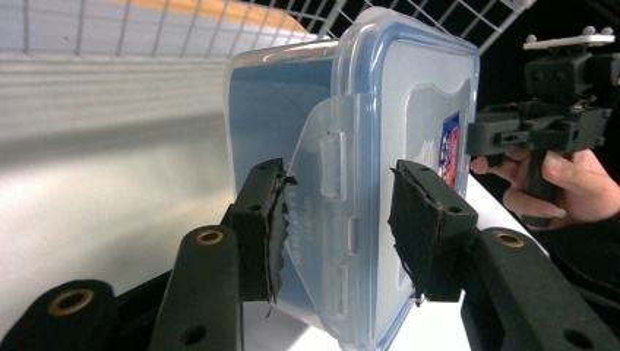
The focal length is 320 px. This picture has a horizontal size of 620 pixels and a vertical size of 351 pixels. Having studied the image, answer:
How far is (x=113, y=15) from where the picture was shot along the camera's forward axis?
0.259 meters

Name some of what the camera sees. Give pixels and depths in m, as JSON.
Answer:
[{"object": "box", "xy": [408, 110], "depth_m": 0.137}]

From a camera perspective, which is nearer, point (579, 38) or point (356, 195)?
point (356, 195)

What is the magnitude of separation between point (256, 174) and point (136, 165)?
11.2 centimetres

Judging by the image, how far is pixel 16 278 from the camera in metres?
0.117

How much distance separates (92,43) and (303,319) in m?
0.230

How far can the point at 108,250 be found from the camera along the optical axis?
14.0 cm

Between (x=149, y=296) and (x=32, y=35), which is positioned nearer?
(x=149, y=296)

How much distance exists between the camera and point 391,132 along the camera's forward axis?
11.3 cm

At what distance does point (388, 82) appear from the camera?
10.1cm

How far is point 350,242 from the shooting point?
0.325ft

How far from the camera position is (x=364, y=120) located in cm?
9.0

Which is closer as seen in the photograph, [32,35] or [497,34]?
[32,35]

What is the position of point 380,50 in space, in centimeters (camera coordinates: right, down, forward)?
(2.0, -3.6, 9.0)

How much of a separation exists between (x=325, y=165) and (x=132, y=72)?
0.625ft

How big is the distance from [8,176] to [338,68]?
150 mm

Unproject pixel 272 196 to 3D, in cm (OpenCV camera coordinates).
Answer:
(-1.0, 0.6, 8.7)

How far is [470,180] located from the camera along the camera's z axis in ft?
1.546
